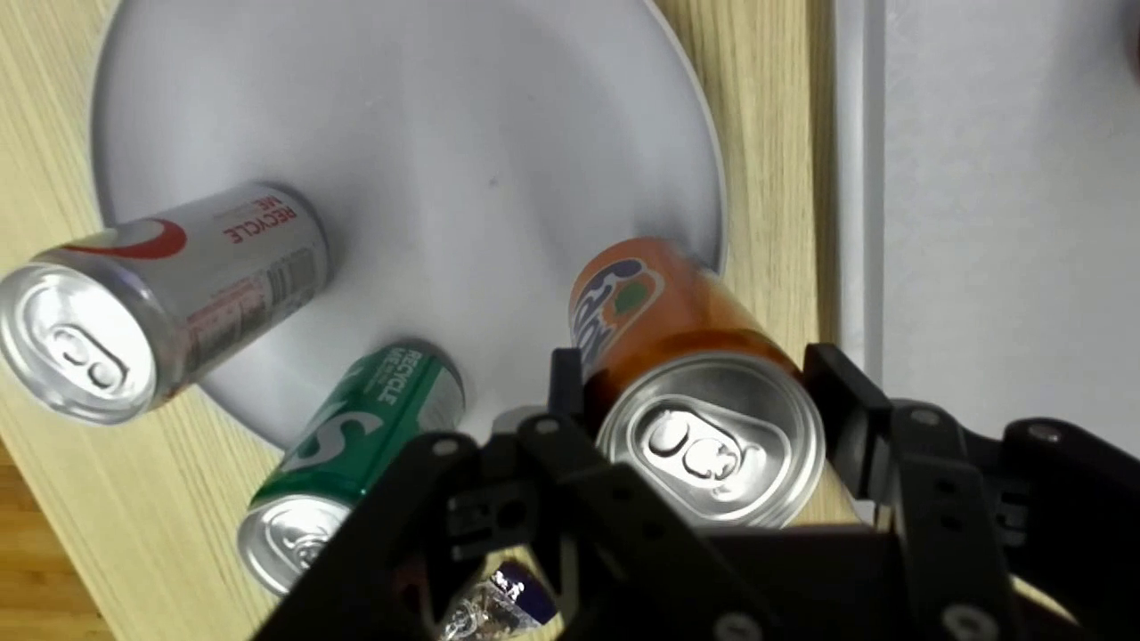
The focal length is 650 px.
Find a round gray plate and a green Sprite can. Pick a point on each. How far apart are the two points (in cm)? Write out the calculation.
Round gray plate: at (484, 130), depth ≈ 25.9 cm
Green Sprite can: at (394, 401), depth ≈ 25.5 cm
Offset across the image ≈ 11.3 cm
Depth offset = 25.9 − 25.5 = 0.4 cm
Straight-line distance = √(offset across the image² + depth offset²) = √(11.3² + 0.4²) = 11.3 cm
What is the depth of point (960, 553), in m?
0.079
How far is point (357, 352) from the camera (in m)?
0.304
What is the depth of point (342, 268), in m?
0.289
